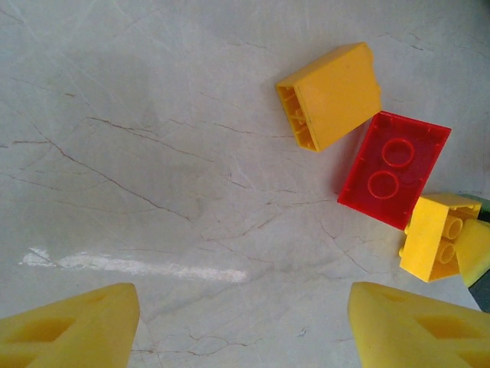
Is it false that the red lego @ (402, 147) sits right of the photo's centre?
No

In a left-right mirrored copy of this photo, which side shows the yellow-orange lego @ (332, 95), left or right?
Left

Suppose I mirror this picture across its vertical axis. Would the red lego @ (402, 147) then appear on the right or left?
Left

